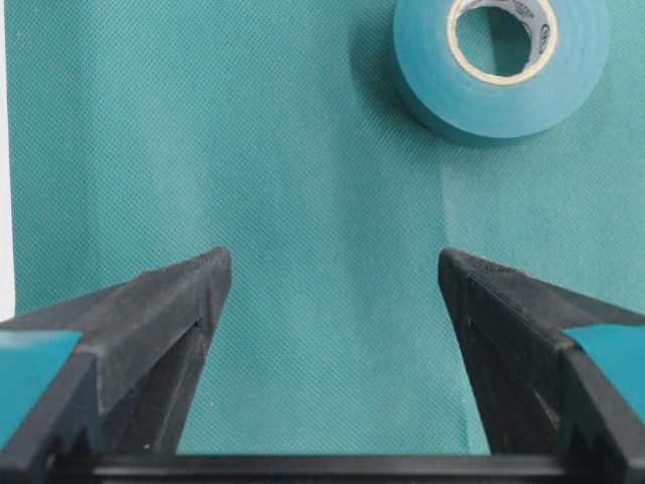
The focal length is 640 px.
pixel <622, 117> distance to camera (meters) = 0.227
pixel <182, 136> distance to camera (meters) = 0.227
pixel <35, 172> distance to camera (meters) = 0.226
pixel <77, 359> distance to camera (meters) = 0.093
